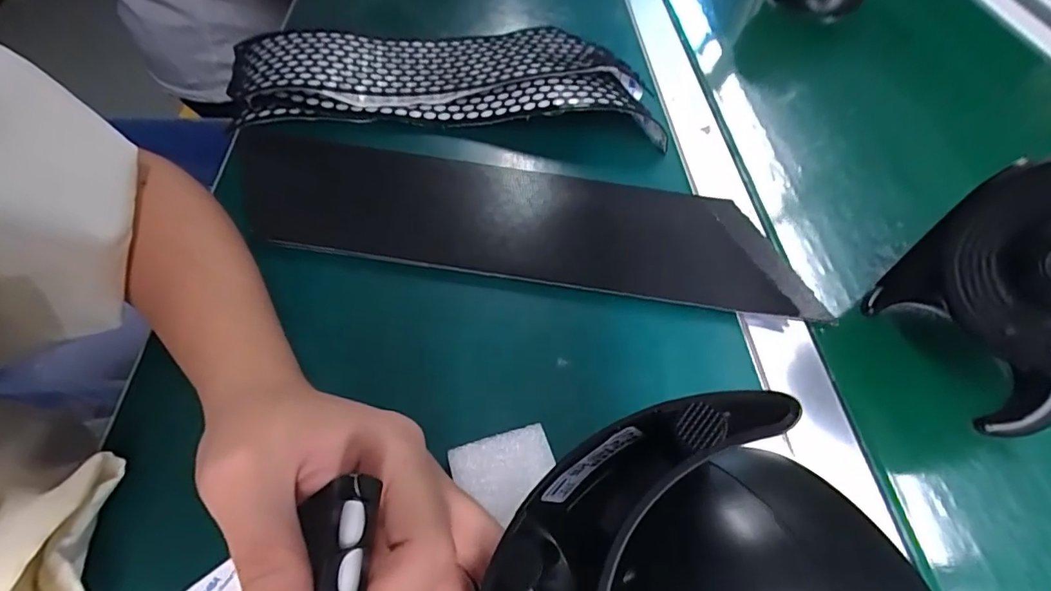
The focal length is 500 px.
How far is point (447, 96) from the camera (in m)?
0.41
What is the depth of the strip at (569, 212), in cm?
34.8
